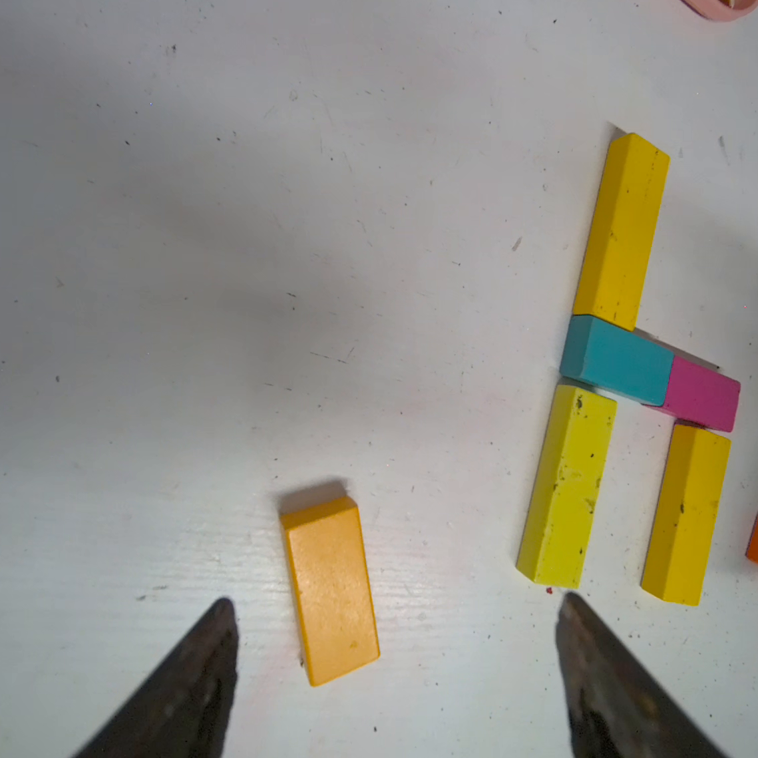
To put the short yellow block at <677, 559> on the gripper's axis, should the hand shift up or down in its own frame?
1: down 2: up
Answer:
1
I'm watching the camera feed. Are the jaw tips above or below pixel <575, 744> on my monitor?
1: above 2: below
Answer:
1
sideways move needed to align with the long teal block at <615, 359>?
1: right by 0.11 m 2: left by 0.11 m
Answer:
1
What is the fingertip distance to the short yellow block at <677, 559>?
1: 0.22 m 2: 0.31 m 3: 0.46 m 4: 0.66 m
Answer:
1
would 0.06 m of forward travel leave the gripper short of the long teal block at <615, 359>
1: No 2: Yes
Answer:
2
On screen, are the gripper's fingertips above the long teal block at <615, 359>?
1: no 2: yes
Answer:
1
